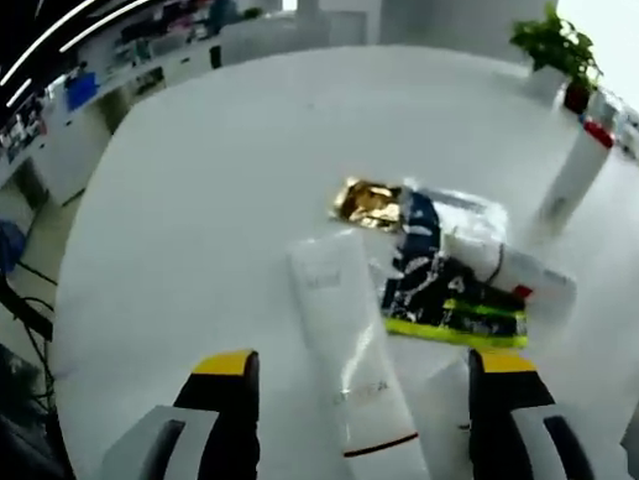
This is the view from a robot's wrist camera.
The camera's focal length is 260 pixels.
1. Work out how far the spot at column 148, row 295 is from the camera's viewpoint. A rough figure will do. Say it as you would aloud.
Twenty centimetres.
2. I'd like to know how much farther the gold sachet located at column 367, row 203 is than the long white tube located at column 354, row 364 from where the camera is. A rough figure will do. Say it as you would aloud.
Eleven centimetres.
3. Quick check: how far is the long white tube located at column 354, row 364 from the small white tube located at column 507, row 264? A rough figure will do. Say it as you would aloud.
Thirteen centimetres.
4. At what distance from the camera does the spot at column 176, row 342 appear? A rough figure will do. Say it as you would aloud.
Seventeen centimetres.
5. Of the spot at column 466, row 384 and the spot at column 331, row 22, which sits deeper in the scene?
The spot at column 331, row 22.
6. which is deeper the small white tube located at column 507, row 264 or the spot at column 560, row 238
The spot at column 560, row 238.
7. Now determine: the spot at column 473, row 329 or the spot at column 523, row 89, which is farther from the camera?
The spot at column 523, row 89.
